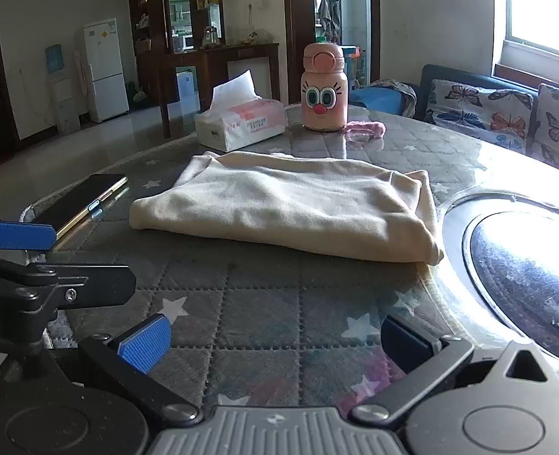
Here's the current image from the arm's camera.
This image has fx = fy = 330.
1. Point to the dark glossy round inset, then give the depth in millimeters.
(x=539, y=272), 227mm
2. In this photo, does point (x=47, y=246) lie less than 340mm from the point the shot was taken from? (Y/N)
Y.
